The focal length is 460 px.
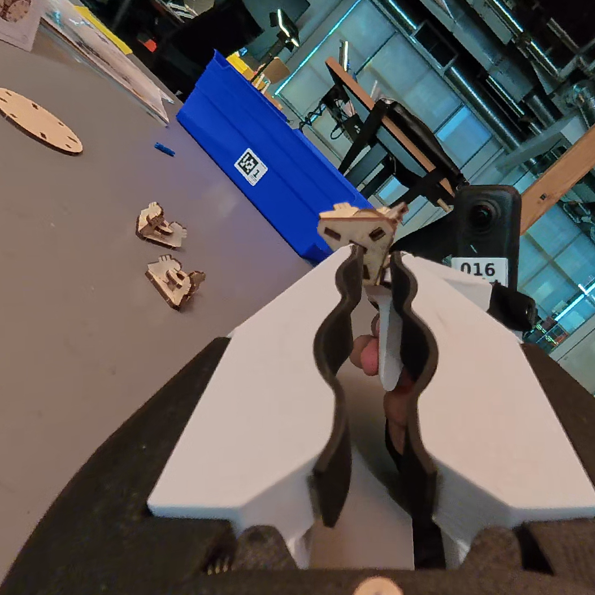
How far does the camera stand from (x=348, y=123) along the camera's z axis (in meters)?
2.016

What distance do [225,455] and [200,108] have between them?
630mm

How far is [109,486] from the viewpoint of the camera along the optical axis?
0.073 meters

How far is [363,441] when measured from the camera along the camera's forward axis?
30.7 centimetres

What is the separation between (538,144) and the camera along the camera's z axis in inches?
173.03

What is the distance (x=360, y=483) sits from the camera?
0.858 feet

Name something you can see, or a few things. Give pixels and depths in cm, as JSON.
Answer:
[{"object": "wooden disc", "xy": [34, 120], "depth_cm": 32.1}, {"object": "small triangular wooden assembly", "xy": [359, 231], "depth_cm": 14.8}, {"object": "blue bin", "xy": [265, 165], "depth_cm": 59.1}]

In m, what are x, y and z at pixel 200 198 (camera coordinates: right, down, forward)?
(-0.083, -0.094, 0.457)

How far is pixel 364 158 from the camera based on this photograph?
5.994 ft

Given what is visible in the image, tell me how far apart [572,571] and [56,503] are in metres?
0.071

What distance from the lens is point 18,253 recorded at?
0.215 metres

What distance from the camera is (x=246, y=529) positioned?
0.065m

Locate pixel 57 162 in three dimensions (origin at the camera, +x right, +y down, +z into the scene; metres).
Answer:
(-0.136, -0.081, 0.305)

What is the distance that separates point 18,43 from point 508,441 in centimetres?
47.6
